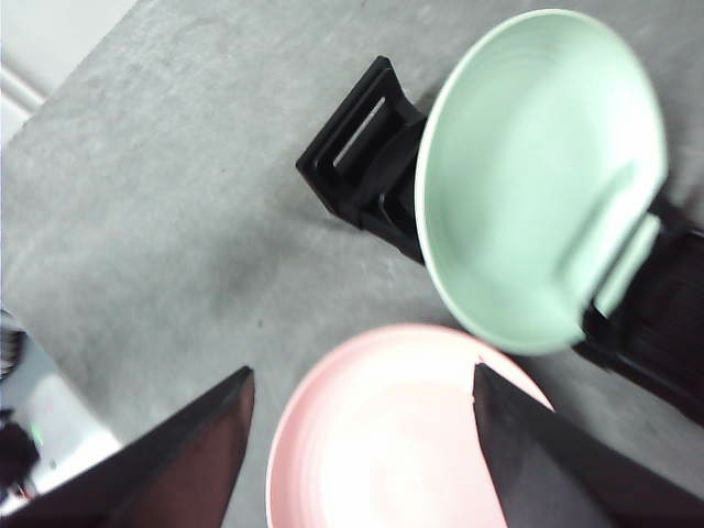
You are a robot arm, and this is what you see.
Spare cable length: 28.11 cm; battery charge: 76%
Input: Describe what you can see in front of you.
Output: A pale green plate is propped up in a black holder on a grey surface. A pink plate lies close to my dark gripper fingers, and some shiny, pale items are partly in view at the left edge.
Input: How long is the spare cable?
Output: 28.11 cm
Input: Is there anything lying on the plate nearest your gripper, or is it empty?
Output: The plate nearest my gripper is empty.
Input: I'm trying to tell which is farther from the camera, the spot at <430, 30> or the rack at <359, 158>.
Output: the spot at <430, 30>
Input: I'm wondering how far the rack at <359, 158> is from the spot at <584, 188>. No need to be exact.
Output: approximately 18 cm
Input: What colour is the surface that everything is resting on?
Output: The surface is grey.
